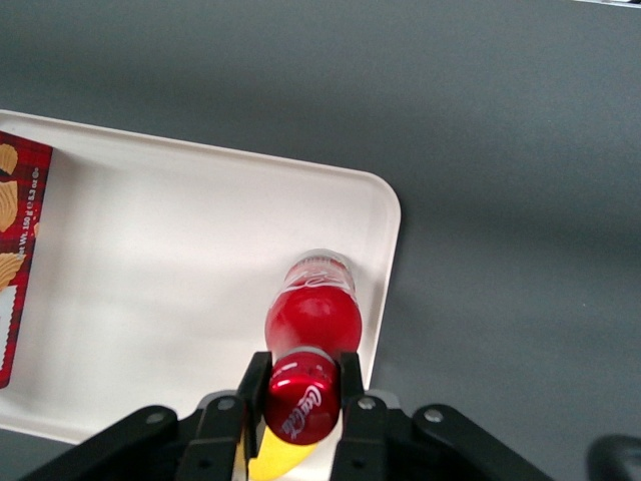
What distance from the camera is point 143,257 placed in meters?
0.32

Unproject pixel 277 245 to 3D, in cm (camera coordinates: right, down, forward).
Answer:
(-3.9, 0.3, 31.9)

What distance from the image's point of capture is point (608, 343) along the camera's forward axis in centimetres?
31.0

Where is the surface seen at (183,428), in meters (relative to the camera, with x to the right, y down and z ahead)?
(-0.036, 0.048, 0.099)

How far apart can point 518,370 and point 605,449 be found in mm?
94

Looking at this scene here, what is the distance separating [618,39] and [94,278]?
1.563 feet

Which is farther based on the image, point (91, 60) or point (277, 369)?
point (91, 60)

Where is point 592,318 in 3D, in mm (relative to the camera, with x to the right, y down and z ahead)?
(218, 63, 311)

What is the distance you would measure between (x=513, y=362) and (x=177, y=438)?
29.1 cm

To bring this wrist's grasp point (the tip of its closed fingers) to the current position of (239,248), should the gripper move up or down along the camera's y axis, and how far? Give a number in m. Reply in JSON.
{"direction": "up", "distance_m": 0.048}

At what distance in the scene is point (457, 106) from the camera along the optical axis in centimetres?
31.6

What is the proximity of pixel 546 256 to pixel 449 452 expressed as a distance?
0.27 m

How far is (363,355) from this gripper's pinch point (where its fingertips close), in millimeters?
171

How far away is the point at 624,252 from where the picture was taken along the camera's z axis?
31.1 centimetres

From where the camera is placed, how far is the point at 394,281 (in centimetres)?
31.7

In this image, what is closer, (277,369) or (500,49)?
(277,369)

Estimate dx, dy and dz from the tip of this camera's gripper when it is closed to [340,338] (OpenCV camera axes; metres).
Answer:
(0.016, -0.012, 0.010)

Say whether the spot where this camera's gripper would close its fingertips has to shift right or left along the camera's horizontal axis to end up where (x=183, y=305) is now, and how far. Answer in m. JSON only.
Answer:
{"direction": "left", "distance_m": 0.108}

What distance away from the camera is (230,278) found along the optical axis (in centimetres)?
32.1

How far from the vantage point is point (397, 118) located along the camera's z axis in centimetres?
31.7

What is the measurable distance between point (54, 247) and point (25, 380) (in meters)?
0.12

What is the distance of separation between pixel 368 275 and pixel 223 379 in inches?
5.82

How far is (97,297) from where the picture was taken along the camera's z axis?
1.065ft

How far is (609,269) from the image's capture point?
0.31m
